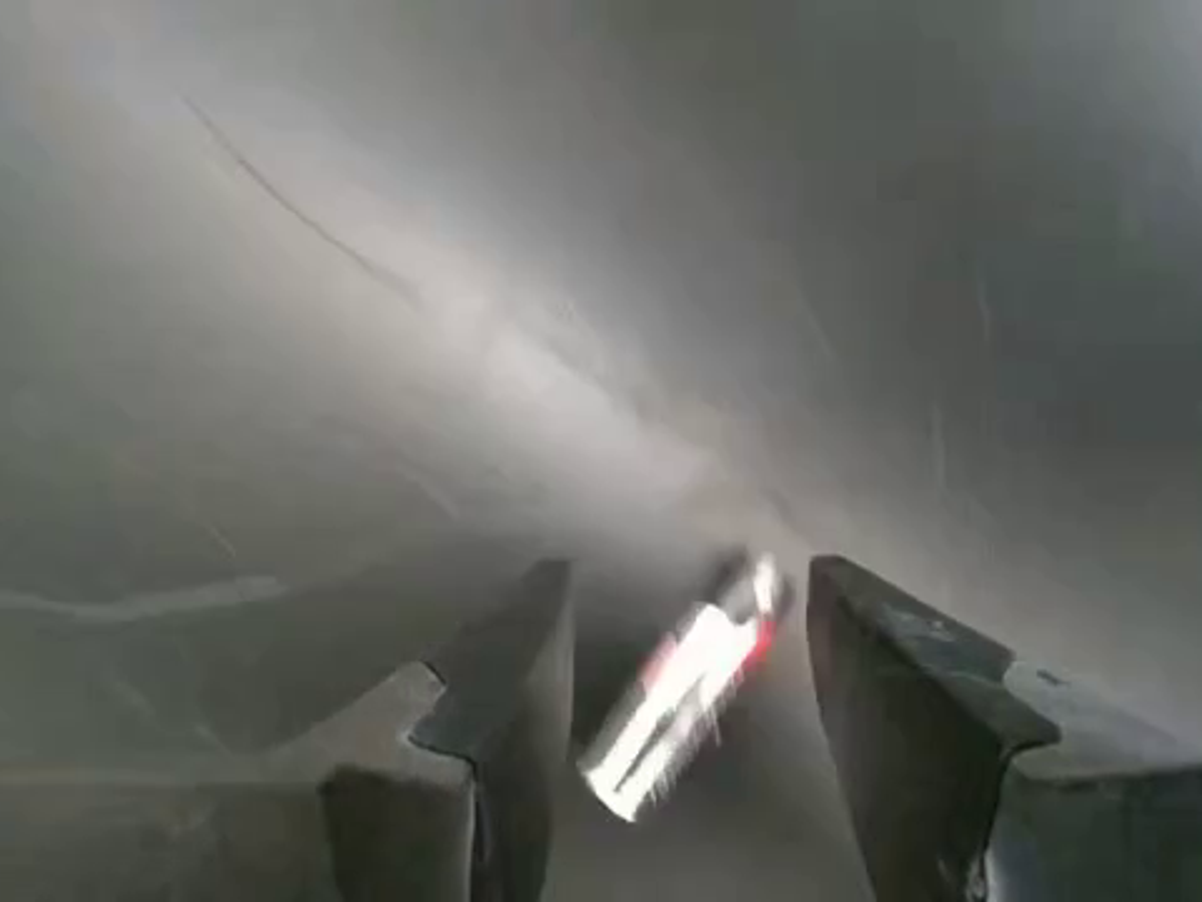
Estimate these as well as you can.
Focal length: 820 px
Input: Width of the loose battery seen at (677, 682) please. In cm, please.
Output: 1.8 cm
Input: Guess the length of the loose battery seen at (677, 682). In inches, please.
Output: 2.2 in
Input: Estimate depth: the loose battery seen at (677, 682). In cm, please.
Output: 15.5 cm
